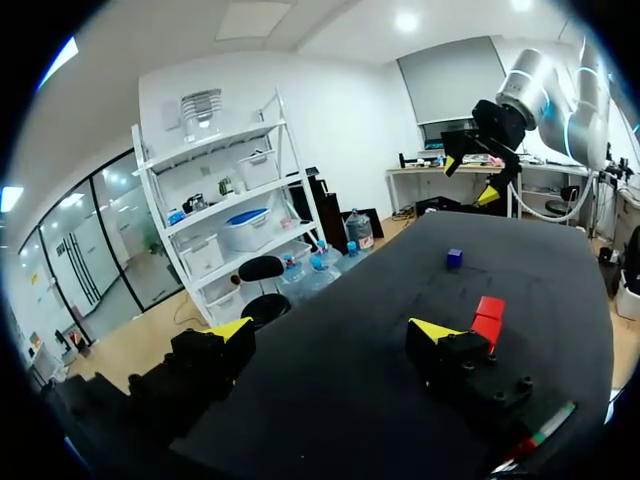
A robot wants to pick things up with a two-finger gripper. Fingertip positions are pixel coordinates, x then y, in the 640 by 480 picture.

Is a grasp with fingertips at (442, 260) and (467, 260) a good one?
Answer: Yes

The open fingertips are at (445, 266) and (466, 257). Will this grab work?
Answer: Yes

